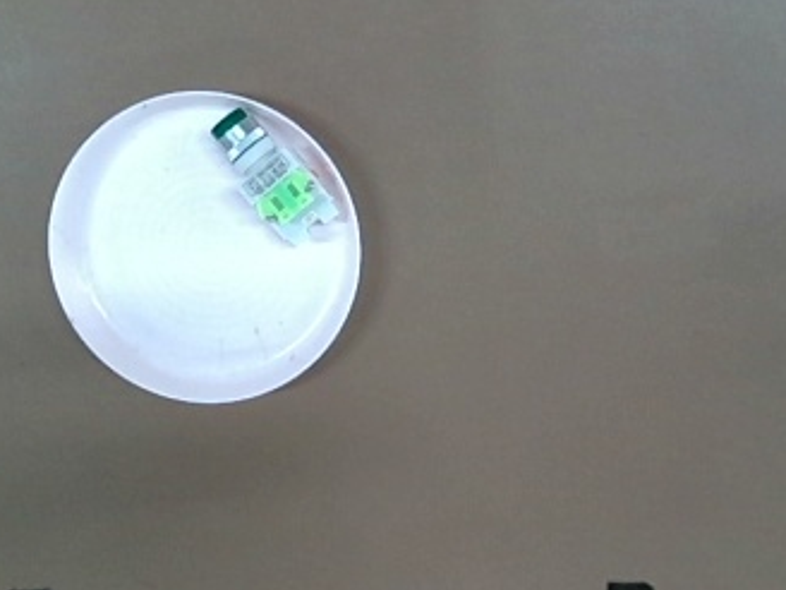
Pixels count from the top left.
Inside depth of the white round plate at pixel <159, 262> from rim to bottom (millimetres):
14
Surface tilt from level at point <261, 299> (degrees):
1
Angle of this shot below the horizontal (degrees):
79
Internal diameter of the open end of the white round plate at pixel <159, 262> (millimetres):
175
